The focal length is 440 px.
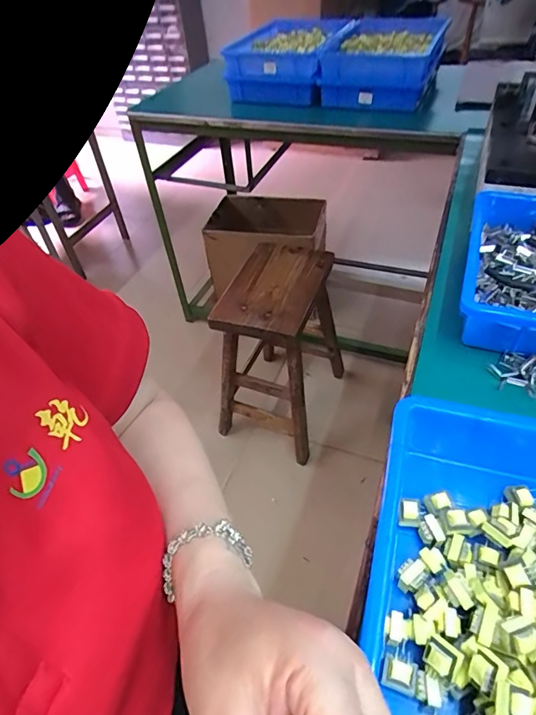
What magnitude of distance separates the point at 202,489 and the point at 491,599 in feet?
0.642

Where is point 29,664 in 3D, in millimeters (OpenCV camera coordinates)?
(-94, 121, 174)

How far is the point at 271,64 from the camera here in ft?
3.311

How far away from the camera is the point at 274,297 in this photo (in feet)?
3.272

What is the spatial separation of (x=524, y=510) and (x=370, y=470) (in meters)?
0.851

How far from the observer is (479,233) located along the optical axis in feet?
1.765

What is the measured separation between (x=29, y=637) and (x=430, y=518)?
26.5cm

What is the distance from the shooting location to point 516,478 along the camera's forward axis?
1.185 feet

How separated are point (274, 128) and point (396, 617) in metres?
1.006

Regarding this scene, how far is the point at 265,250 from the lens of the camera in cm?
112.2

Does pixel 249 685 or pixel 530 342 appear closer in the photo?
pixel 249 685

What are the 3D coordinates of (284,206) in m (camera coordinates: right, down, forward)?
(0.054, -0.500, 1.455)

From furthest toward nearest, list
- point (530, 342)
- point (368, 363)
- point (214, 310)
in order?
point (368, 363), point (214, 310), point (530, 342)

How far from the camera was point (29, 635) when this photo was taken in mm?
176

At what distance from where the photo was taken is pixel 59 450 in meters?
0.211

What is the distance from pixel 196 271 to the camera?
152.8 centimetres

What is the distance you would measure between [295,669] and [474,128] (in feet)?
3.119

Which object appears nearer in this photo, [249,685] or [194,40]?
[249,685]

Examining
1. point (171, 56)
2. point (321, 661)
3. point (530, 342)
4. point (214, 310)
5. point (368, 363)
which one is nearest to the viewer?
point (321, 661)

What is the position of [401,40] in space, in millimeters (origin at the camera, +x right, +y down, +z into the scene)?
(314, -744, 1031)

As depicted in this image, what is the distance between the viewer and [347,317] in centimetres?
172.5

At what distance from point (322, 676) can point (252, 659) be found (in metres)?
0.031

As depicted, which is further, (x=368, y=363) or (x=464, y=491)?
(x=368, y=363)
